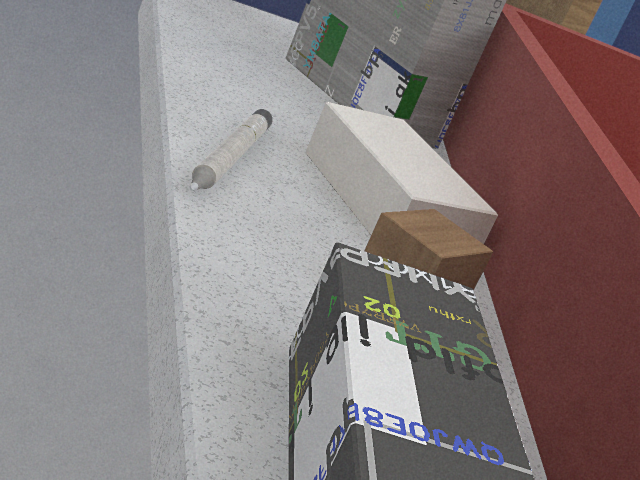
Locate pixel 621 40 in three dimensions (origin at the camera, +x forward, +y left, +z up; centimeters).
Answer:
(327.3, -90.3, 59.8)

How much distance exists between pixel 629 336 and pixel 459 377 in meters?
0.06

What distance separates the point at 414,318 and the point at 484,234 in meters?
0.15

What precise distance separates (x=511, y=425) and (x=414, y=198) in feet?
0.54

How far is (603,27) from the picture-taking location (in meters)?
2.94

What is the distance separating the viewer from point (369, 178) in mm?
439

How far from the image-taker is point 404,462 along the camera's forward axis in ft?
0.74

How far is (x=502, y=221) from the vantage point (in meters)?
0.44

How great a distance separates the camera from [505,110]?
1.619ft

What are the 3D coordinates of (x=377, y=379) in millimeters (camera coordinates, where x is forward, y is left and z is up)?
(253, -13, -32)

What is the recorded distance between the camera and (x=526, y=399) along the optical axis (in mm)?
356

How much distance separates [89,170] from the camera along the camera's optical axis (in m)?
2.09

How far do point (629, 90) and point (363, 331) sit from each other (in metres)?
0.38

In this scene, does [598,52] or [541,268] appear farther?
[598,52]

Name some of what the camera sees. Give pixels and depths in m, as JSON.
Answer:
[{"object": "pen", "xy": [230, 150], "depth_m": 0.431}]

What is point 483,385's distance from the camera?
27.0 cm

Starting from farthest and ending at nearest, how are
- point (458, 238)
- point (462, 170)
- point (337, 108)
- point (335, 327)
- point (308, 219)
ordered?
1. point (462, 170)
2. point (337, 108)
3. point (308, 219)
4. point (458, 238)
5. point (335, 327)

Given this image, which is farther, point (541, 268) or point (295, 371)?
point (541, 268)
